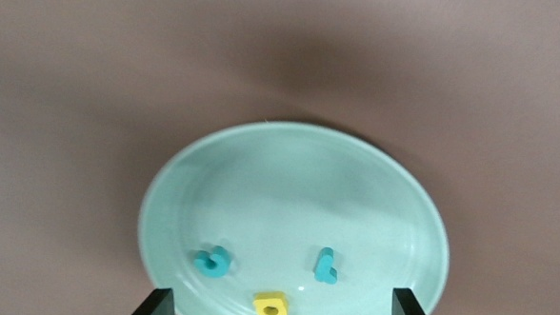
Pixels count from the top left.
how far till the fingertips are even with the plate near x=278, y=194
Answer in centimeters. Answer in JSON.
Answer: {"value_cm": 8.0}
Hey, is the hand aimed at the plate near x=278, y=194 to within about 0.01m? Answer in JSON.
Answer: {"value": false}
